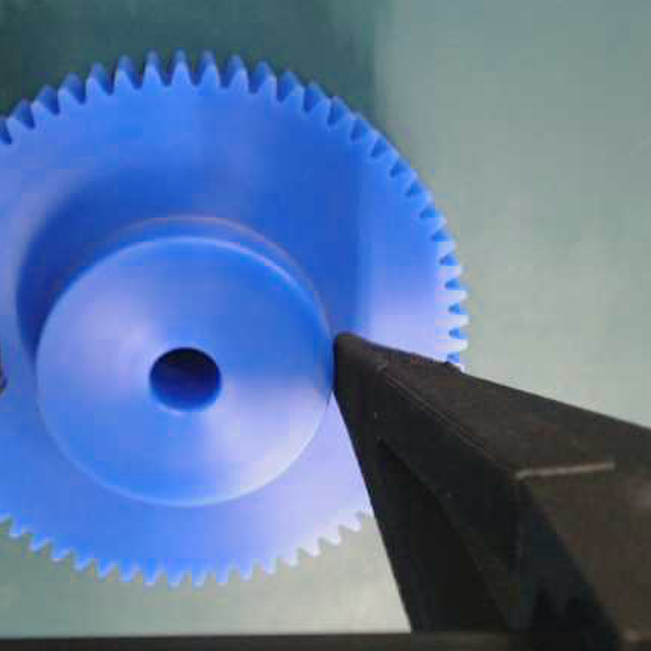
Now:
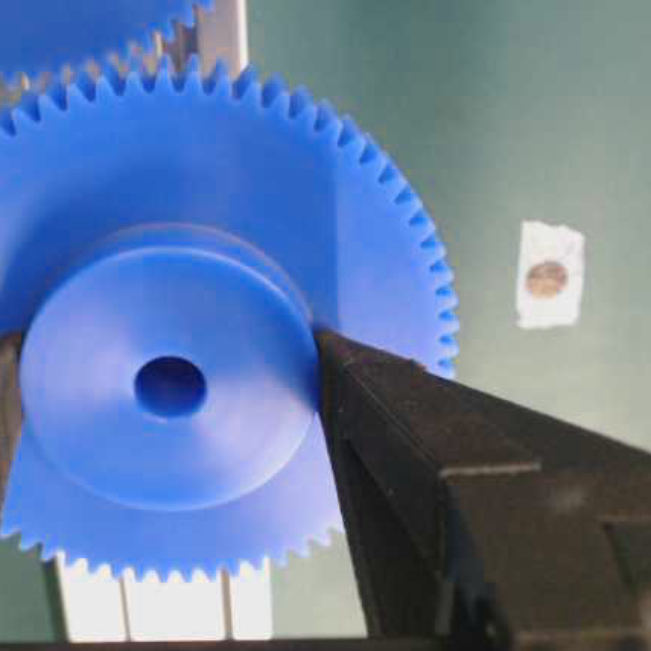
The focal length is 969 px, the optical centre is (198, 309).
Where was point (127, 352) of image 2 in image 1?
moved
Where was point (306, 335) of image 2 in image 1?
moved
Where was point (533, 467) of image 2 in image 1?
on the gripper
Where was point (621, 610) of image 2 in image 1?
on the gripper
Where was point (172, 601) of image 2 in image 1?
out of view
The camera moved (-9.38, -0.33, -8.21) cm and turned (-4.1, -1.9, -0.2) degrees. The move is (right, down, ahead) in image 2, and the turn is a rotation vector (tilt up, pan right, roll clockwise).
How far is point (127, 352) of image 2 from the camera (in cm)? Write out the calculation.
Match in image 1: it moved, so can't triangulate
Depth ≈ 15.0 cm
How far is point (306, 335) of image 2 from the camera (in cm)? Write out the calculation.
Match in image 1: it moved, so can't triangulate
Depth ≈ 14.9 cm
